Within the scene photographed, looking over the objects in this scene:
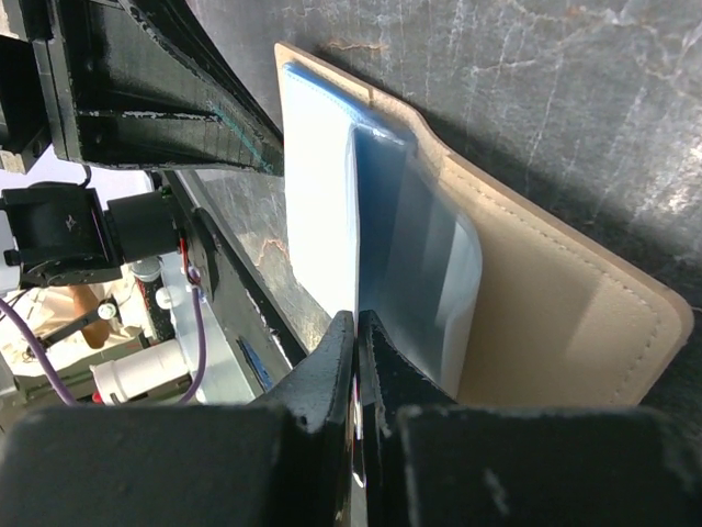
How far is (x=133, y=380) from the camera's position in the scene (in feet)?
3.024

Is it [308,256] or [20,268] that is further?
[20,268]

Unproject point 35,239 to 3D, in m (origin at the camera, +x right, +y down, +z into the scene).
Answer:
(-0.256, -0.019, 0.388)

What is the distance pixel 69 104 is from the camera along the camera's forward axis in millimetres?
164

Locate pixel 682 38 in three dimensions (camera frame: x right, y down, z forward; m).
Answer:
(0.050, -0.034, 0.069)

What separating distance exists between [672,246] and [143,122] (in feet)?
0.590

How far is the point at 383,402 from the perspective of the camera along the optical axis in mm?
77

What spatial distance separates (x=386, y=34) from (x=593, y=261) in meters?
0.084

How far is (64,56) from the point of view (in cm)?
15.2

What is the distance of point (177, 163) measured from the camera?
19.5 centimetres

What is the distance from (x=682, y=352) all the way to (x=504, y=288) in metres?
0.037

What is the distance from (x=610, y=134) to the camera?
83 mm

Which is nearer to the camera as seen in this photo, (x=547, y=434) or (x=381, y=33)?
(x=547, y=434)

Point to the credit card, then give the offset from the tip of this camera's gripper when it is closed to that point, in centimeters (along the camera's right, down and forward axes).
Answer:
[415,264], offset (1.6, -1.8, -1.4)

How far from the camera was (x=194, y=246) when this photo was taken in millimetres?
436

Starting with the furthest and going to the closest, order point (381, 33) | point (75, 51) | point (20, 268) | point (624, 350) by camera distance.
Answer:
point (20, 268) → point (75, 51) → point (381, 33) → point (624, 350)

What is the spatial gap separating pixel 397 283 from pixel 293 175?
6.8 centimetres

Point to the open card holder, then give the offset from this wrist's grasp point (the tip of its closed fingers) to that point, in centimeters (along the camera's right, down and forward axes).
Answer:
(557, 318), offset (4.1, -0.6, -5.2)

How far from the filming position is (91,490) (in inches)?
1.20
